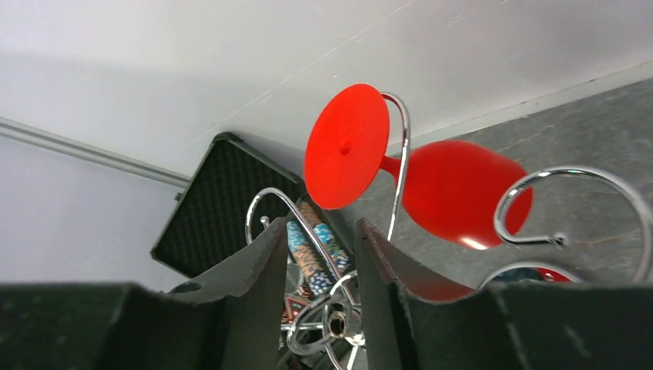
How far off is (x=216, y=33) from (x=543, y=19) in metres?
0.377

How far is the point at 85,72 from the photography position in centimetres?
51.3

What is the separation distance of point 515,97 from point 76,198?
89.0cm

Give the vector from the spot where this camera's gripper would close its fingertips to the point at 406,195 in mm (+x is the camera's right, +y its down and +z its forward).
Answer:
(61, -10, 89)

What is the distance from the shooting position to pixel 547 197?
0.415 meters

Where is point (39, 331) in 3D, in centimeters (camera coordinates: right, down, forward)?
(-2.7, 1.4, 3.2)

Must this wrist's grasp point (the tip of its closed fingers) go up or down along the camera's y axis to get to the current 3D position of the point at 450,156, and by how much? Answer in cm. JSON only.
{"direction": "up", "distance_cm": 3.8}

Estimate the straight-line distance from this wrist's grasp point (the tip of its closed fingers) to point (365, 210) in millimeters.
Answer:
483

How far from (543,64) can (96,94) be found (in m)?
0.681

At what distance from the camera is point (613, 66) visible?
39.7cm

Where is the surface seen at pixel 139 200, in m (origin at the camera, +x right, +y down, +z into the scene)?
(-0.468, 0.037, 0.838)

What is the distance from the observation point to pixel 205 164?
26.06 inches

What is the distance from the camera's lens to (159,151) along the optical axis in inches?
30.28

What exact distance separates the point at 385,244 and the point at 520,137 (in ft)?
1.452

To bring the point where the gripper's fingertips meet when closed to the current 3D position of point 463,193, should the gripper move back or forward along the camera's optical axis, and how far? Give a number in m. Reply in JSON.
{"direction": "forward", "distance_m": 0.078}

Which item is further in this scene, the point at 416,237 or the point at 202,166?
the point at 202,166

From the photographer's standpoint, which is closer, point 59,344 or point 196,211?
point 59,344

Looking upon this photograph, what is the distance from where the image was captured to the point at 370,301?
0.094 metres

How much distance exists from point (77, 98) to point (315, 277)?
0.522 meters

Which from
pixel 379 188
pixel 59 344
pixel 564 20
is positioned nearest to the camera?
pixel 59 344

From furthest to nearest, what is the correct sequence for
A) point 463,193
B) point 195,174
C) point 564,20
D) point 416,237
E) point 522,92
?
1. point 195,174
2. point 416,237
3. point 522,92
4. point 564,20
5. point 463,193

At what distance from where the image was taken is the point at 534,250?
40.7 cm

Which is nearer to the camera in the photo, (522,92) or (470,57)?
(470,57)

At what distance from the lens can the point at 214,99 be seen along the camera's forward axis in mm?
555

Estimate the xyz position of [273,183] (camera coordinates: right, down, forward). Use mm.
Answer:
(-104, -6, 679)

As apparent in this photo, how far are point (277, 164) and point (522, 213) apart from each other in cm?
49.8

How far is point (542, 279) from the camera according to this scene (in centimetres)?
37.7
